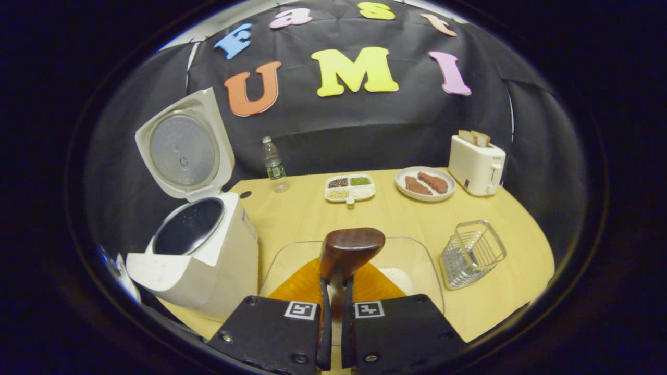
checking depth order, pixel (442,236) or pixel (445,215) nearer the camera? pixel (442,236)
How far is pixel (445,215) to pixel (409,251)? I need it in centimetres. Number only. 16.1
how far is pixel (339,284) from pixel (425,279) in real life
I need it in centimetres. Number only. 22.3
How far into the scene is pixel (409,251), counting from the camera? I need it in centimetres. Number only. 28.8
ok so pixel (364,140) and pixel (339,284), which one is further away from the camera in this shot pixel (364,140)
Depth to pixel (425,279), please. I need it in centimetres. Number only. 22.0
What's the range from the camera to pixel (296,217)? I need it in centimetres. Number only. 44.4
